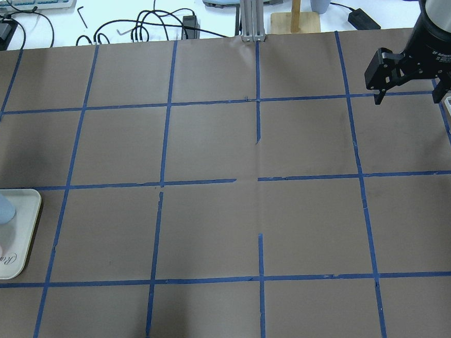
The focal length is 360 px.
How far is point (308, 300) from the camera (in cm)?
76.4
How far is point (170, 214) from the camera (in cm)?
86.2
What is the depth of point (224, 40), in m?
1.085
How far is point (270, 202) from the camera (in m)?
0.859
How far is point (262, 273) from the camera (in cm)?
78.8
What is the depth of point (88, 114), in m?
0.992
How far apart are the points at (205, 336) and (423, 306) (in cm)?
45.4
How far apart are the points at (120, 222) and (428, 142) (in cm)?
78.3
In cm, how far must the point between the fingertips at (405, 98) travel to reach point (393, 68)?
7.7
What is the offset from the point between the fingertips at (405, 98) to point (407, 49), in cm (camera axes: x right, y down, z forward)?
-4.5, -3.7, -11.0
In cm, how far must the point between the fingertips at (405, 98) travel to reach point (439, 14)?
19.4
